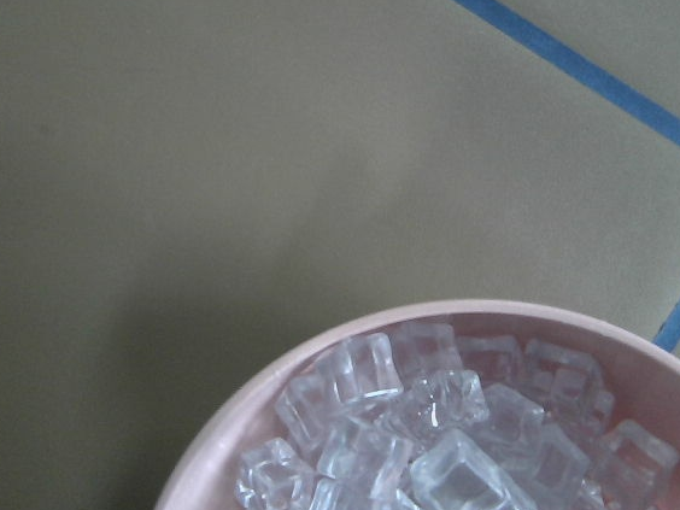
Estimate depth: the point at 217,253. 25.6 cm
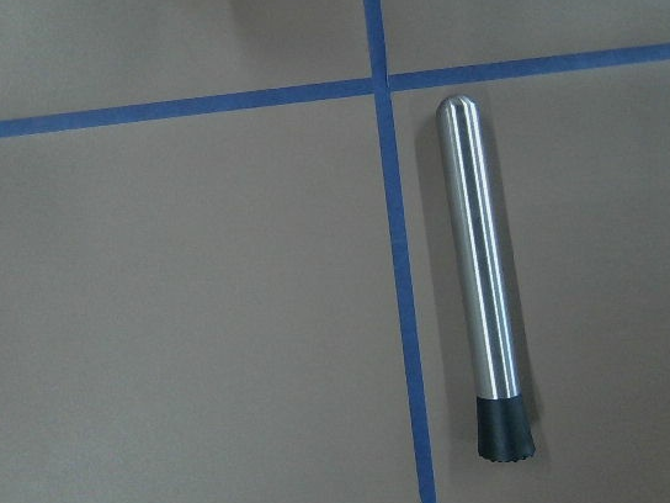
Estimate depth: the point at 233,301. 34.2 cm
